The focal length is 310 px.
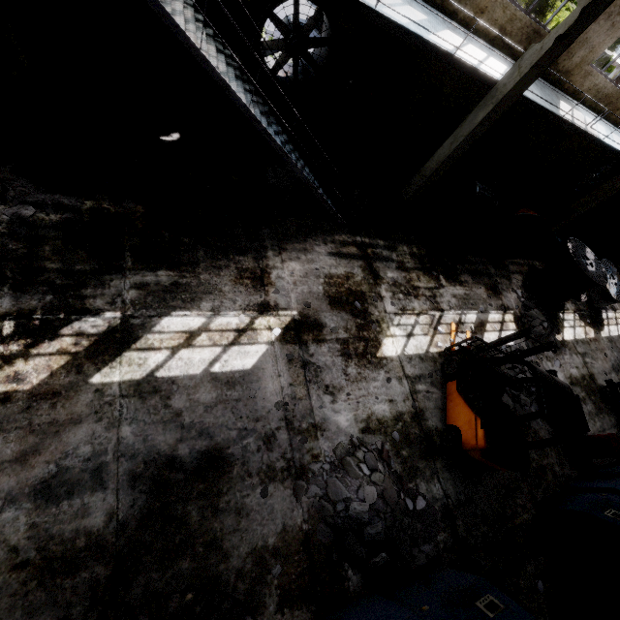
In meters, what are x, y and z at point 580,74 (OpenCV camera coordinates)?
(9.61, -8.38, 11.01)

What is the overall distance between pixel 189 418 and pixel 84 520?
1.77 metres

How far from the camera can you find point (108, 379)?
496 centimetres

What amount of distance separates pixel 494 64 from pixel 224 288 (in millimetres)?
9542

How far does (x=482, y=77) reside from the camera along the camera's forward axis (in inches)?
309

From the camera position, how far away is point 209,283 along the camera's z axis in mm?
6473

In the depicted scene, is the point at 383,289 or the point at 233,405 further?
the point at 383,289

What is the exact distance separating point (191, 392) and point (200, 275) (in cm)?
241

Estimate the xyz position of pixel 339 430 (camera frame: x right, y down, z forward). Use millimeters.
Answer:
(598, 2441, 6273)

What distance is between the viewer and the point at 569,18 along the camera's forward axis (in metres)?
6.50

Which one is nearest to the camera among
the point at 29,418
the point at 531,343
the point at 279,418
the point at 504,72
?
the point at 29,418

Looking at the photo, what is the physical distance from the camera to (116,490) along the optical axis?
174 inches

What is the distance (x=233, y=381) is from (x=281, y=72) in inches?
364

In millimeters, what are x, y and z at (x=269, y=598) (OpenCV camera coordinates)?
(-600, 4303, 4629)

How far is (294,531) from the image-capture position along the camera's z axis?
514 cm

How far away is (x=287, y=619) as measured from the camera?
461 centimetres

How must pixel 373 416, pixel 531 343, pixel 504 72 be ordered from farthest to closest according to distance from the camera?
pixel 531 343 → pixel 504 72 → pixel 373 416

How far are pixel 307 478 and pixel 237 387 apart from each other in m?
2.06

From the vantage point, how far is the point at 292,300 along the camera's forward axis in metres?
7.17

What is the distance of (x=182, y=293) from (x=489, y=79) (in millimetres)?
9215

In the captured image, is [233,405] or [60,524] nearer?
[60,524]

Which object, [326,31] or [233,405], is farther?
[326,31]

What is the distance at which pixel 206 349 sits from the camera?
585 centimetres
